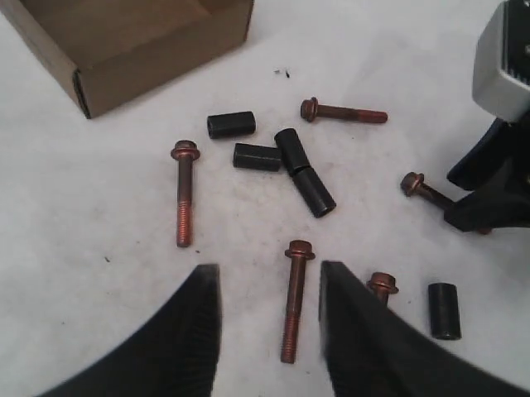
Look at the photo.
1. Actual length of the short sleeve at pixel <231, 125>, please. A rough figure will do. Don't use digits.
thirty-five millimetres
2. open gripper how much for the short sleeve at pixel <231, 125>? A rough figure will do. Don't use digits.
sixteen millimetres
3. Tell me the distance from the camera to the short sleeve at pixel <231, 125>. A rough figure will do. Don't use digits.
two hundred eighty-seven millimetres
4. Not the pixel distance, the real one: how far is the short sleeve at pixel <231, 125> from the lone sleeve at pixel <443, 310>? A rough figure will do. Don't use digits.
one hundred eighty-five millimetres
